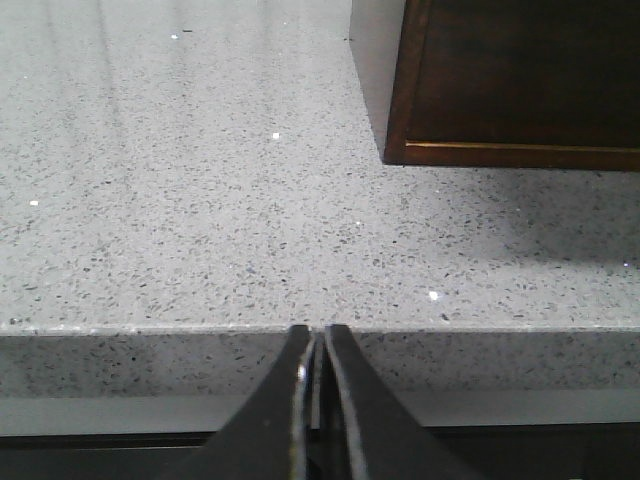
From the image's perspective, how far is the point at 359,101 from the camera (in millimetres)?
384

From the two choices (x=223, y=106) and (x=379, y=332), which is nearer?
(x=379, y=332)

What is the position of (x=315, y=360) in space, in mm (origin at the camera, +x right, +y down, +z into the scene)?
(-1, 26, 93)

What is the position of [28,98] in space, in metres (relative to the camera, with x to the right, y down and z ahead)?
(-0.210, -0.087, 0.358)

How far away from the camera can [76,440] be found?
0.667 ft

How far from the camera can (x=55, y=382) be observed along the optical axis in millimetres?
194

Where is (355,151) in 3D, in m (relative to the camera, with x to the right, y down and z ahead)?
(0.022, -0.044, 0.313)

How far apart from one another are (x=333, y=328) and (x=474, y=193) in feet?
0.63

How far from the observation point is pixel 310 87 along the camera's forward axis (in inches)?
15.95

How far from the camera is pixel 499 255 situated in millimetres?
231

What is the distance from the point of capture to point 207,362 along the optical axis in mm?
194

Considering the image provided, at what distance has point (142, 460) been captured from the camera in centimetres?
20.0

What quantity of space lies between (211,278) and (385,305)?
2.92 inches

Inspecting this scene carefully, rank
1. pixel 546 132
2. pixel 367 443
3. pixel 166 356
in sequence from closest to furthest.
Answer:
pixel 367 443 → pixel 166 356 → pixel 546 132

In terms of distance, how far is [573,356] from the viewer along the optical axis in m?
0.20

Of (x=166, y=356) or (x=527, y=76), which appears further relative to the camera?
(x=527, y=76)

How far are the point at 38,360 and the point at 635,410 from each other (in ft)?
0.81

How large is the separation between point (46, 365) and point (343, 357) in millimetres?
148

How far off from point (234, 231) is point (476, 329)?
0.386 feet

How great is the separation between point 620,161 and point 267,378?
292 millimetres

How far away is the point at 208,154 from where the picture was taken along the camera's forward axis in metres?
0.30

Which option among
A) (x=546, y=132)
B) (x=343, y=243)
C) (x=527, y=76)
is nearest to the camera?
(x=343, y=243)
